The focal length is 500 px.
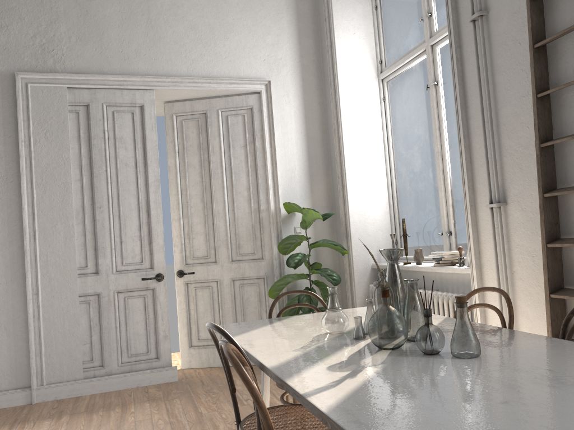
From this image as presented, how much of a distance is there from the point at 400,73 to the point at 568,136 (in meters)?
2.67

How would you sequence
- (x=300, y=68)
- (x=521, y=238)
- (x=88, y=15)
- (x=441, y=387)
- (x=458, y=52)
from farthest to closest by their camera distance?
(x=300, y=68)
(x=88, y=15)
(x=458, y=52)
(x=521, y=238)
(x=441, y=387)

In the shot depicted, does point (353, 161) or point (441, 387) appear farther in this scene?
point (353, 161)

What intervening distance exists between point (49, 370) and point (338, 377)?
3689 mm

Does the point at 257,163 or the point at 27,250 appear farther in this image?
the point at 257,163

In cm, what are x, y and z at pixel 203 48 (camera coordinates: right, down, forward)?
(-84, -173, 502)

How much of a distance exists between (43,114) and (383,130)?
3281mm

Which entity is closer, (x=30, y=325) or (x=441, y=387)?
(x=441, y=387)

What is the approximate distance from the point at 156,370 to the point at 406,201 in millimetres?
2891

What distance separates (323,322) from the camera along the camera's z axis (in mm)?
2343

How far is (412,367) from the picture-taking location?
5.47 feet

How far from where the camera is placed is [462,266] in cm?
377

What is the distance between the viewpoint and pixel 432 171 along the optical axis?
4.47 m

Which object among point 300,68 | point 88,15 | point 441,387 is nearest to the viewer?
point 441,387

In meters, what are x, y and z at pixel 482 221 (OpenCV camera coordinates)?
(1.23, 0.02, 3.14)

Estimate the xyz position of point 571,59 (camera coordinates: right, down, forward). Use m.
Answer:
(1.41, -0.79, 2.46)

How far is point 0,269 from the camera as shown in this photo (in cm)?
433

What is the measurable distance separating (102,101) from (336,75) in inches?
90.5

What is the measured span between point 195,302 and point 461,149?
3.12 metres

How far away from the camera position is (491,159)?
303cm

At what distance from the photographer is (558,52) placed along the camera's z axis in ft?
8.30

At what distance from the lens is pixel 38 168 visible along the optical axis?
4.48 m

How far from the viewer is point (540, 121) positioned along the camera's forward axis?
8.38ft
